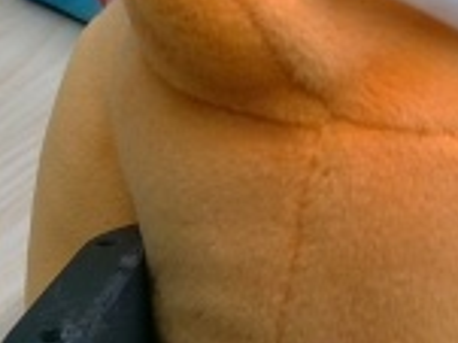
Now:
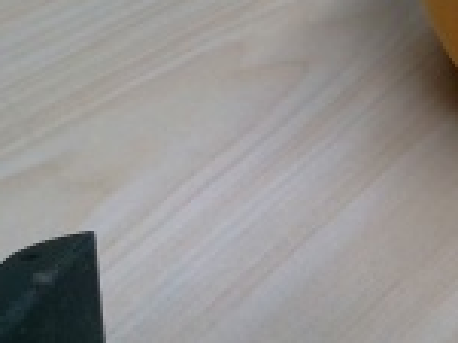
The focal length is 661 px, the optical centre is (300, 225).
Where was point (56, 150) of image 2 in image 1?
out of view
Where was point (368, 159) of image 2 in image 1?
out of view
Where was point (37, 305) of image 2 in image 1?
on the gripper
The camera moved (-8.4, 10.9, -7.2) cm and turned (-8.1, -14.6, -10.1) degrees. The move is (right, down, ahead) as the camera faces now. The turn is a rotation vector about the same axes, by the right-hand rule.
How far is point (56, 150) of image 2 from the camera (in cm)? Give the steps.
Match in image 1: out of view, so can't triangulate
Depth by eye ≈ 18.5 cm
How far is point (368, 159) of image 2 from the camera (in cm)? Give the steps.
Match in image 1: out of view, so can't triangulate
Depth by eye ≈ 19.5 cm
